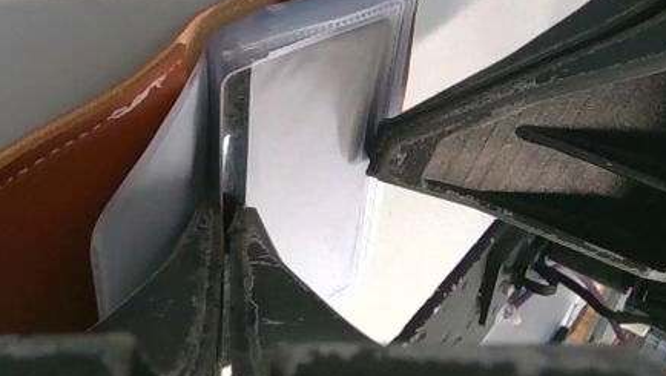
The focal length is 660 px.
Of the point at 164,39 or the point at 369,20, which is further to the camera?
the point at 369,20

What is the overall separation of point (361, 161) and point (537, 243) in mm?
332

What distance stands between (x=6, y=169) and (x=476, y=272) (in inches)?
13.81

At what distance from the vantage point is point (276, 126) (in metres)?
0.146

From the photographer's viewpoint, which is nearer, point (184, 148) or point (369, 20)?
point (184, 148)

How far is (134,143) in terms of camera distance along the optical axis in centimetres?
12.3

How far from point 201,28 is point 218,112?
1.8cm

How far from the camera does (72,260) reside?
0.121 m

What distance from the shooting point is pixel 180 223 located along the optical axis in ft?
0.451

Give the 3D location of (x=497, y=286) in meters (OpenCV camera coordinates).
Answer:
(0.104, 0.063, 0.453)

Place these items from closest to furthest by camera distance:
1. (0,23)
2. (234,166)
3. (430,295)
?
1. (0,23)
2. (234,166)
3. (430,295)

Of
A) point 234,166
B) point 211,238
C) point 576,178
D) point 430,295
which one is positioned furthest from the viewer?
point 430,295

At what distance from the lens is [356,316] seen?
0.949 feet

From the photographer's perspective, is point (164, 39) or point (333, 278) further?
point (333, 278)

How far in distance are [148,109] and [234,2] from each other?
32 millimetres

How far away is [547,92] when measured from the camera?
0.542 feet

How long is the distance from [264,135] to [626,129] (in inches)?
3.68

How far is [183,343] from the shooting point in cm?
7.5

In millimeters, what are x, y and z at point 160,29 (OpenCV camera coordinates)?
(-34, -31, 126)

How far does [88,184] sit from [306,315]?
54 mm

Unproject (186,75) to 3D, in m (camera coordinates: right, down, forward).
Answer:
(-0.029, -0.022, 0.127)

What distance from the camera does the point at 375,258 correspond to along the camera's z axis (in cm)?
28.0

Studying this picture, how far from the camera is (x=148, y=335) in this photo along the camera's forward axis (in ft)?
0.256
